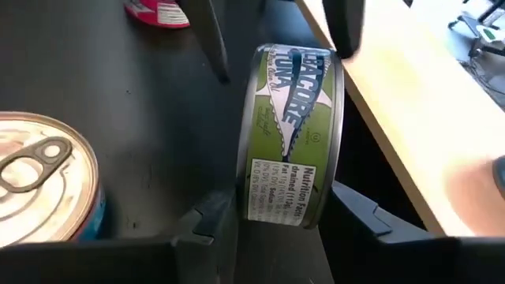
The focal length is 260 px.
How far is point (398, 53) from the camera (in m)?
0.300
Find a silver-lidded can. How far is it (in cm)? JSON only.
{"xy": [51, 194], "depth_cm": 11.5}
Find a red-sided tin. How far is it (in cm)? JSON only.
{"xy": [160, 13], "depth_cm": 24.9}
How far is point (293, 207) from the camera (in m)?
0.093
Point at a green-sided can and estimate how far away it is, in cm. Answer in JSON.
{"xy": [293, 105], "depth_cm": 8.8}
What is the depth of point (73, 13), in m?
0.236
